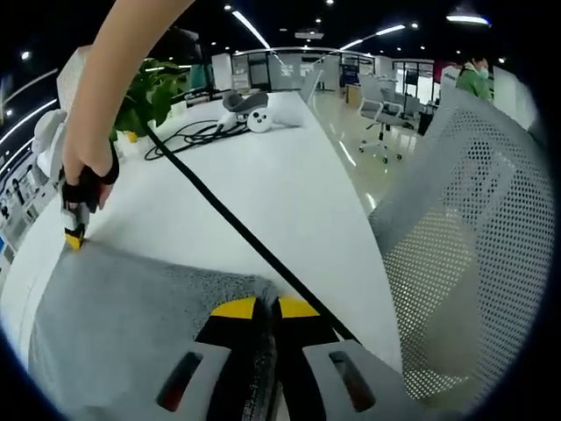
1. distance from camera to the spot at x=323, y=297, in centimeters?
Depth: 12.5cm.
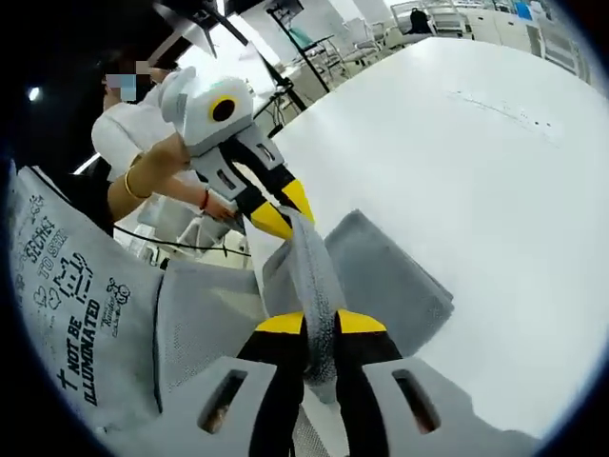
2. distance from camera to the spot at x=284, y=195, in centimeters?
Depth: 19.2cm.
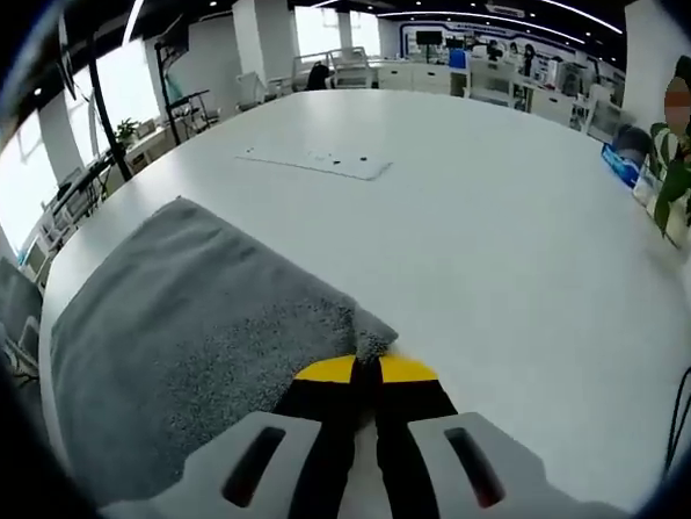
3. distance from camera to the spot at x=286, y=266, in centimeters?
Depth: 16.7cm.
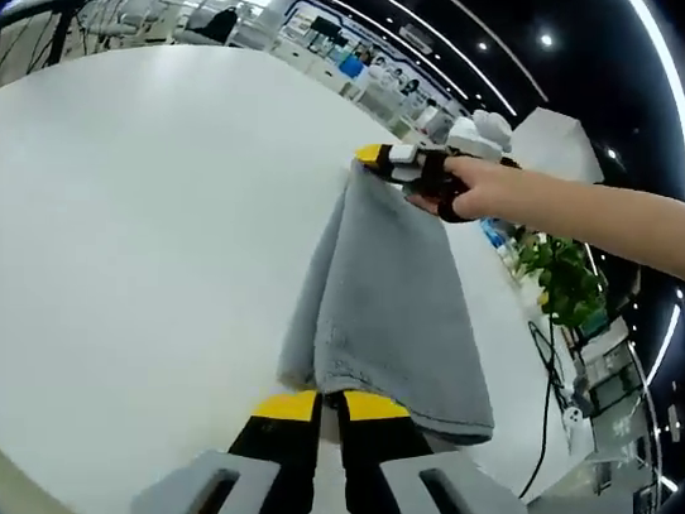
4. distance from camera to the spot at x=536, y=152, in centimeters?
Depth: 262.9cm.
